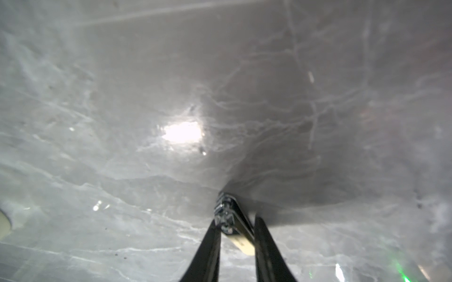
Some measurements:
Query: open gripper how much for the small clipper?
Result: ~16 mm
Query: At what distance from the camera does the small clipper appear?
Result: ~86 mm
